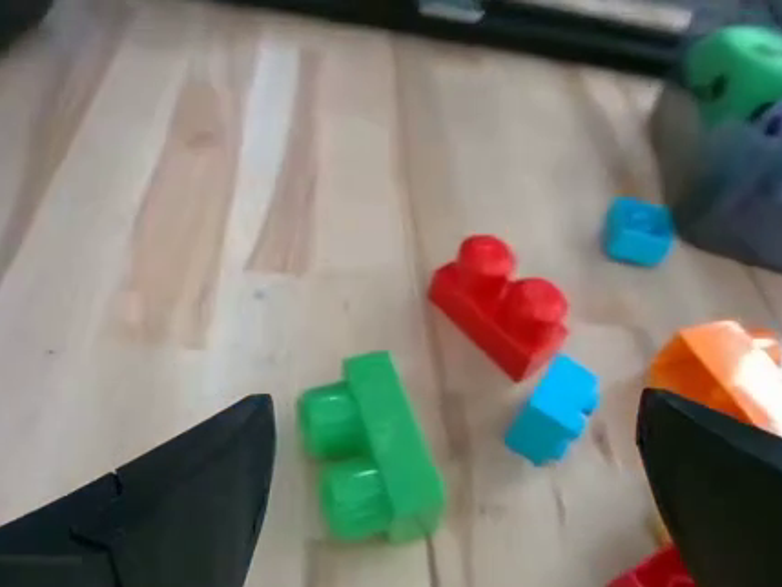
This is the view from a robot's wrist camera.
Q: How wide is the blue brick @ (545, 429) from the gripper's point of view? Roughly is fine. Don't use digits.
A: twenty-four millimetres
Q: Depth check: which is nearer the camera, the blue brick @ (545, 429) or the small green brick @ (383, 491)?
A: the small green brick
Q: how wide is the small green brick @ (383, 491), more than 80 millimetres? Answer yes or no.
A: no
Q: Let me know the length of the small green brick @ (383, 491). Roughly is fine. Don't use digits.
A: sixty-one millimetres
